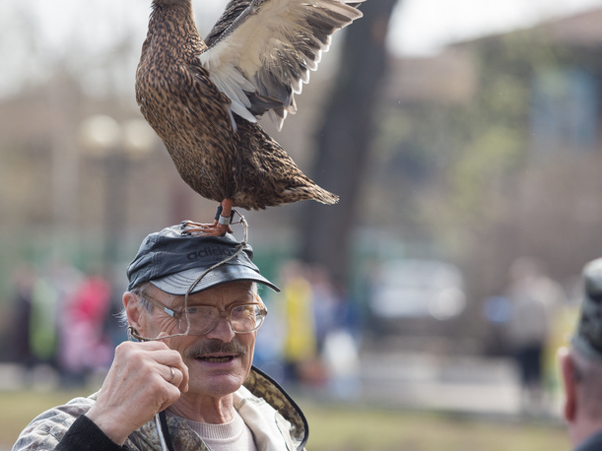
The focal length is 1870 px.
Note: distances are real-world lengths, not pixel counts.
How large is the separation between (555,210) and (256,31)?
35.5 m

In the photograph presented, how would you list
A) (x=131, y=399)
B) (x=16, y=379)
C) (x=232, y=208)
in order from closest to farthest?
1. (x=131, y=399)
2. (x=232, y=208)
3. (x=16, y=379)

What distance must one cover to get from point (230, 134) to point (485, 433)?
17137 millimetres

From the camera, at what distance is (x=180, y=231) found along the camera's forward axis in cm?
533

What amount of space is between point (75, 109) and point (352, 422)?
138 ft

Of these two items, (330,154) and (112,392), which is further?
(330,154)

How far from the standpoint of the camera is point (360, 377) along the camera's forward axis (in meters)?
36.7

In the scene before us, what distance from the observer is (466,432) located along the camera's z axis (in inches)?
869

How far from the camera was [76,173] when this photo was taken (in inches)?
2632

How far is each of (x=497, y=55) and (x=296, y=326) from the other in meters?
16.4

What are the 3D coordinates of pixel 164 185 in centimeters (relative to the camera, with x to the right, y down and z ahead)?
(-482, -140, 6584)

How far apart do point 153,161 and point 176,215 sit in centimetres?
2414

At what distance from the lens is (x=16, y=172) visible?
6518 cm

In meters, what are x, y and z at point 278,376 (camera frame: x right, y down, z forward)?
(-0.36, 2.40, 29.72)

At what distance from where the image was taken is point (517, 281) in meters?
27.2

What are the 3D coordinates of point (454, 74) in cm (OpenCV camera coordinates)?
(378, -372, 4598)

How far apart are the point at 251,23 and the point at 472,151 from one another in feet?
149

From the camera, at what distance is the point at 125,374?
14.8 feet

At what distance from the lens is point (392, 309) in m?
47.3

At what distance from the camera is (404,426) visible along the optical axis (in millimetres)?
22416

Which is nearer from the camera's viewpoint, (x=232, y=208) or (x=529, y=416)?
(x=232, y=208)

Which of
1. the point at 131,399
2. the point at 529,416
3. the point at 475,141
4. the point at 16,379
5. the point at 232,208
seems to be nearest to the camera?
the point at 131,399

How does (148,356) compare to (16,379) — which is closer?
(148,356)
